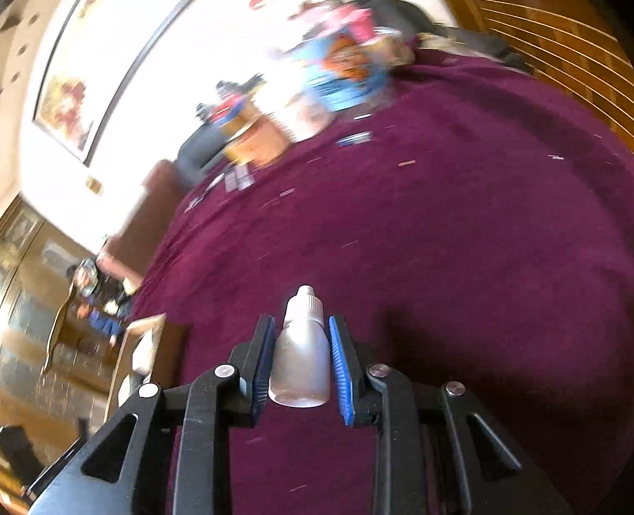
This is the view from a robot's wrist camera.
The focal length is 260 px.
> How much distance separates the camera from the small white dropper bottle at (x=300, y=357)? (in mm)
roughly 101 millimetres
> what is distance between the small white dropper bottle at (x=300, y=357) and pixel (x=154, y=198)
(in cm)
roughly 175 centimetres
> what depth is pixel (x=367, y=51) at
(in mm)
roughly 239 millimetres
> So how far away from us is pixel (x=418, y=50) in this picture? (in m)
roughly 0.30 metres
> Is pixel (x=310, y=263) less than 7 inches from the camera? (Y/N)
N
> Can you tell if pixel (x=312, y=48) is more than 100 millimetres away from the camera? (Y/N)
Y
